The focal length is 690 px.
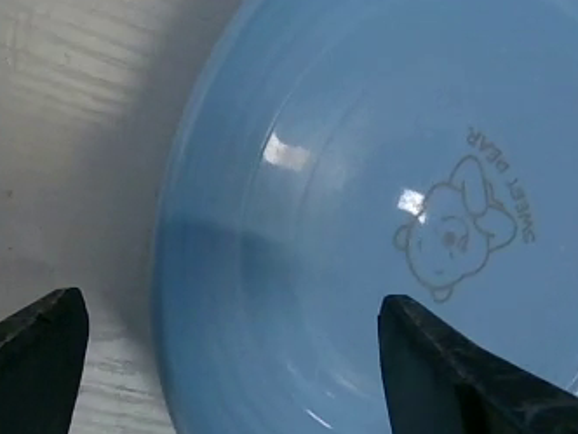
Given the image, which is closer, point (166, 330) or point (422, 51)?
point (166, 330)

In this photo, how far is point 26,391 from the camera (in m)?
0.109

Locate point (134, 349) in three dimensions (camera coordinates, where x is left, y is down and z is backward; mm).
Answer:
(39, 34, -172)

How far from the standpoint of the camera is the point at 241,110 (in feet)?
0.526

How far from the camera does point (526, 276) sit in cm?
21.9

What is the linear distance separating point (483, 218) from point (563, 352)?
6.2 cm

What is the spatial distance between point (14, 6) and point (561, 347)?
0.194 m

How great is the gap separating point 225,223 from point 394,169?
52 millimetres

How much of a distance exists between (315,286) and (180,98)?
62 millimetres

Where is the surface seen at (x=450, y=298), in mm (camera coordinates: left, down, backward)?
(-48, 25, -208)

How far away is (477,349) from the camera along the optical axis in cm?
10.8

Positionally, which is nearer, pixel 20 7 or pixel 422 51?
pixel 20 7

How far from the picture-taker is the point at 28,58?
0.148 metres

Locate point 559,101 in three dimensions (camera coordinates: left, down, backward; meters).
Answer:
(-0.081, -0.034, -0.208)

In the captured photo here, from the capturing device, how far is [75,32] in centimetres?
15.1

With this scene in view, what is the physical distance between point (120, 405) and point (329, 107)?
0.093m

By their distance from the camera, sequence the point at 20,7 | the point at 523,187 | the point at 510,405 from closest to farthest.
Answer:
1. the point at 510,405
2. the point at 20,7
3. the point at 523,187

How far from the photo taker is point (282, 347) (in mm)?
185

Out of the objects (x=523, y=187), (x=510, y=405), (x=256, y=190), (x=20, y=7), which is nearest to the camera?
(x=510, y=405)

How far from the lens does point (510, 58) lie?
197 mm

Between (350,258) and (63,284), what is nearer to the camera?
(63,284)

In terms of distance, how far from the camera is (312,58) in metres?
0.169

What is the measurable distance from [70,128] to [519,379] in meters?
0.109
